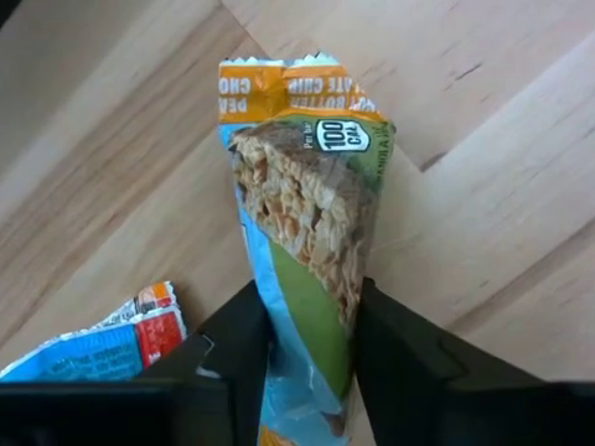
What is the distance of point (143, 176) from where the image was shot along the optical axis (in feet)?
0.318

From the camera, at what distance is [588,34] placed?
8.9 cm

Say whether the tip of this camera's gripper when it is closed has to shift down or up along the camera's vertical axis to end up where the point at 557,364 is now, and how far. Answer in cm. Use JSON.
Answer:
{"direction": "down", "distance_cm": 1.8}

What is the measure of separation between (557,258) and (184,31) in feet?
0.343

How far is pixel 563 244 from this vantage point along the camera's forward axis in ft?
0.336

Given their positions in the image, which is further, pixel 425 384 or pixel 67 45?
pixel 67 45

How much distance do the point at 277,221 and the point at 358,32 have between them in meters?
0.046

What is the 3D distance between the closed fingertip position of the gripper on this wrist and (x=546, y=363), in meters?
0.067

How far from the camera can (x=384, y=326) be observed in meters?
0.078

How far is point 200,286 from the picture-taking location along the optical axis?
0.105m

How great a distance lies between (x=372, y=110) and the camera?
8.4cm

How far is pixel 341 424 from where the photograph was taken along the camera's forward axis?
89 millimetres

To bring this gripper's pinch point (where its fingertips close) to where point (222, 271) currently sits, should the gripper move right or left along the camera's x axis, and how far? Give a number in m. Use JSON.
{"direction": "left", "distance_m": 0.023}

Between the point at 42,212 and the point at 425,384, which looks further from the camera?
the point at 42,212

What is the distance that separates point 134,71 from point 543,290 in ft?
0.374

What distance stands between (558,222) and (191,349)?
0.091m

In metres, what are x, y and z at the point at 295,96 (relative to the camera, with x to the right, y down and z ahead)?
(-0.001, -0.026, 0.082)

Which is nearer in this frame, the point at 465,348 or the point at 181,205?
the point at 465,348

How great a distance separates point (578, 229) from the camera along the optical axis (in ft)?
0.332

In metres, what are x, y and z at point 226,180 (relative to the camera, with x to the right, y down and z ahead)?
(-0.018, -0.010, 0.097)

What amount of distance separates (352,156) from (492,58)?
0.041 metres

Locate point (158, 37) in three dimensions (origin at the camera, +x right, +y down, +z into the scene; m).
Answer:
(-0.031, -0.042, 0.088)

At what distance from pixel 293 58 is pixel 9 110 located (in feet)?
0.227

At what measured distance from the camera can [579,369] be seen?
11.2 cm

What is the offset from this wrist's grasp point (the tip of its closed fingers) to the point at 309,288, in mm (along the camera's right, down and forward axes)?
(-1, -7, -28)
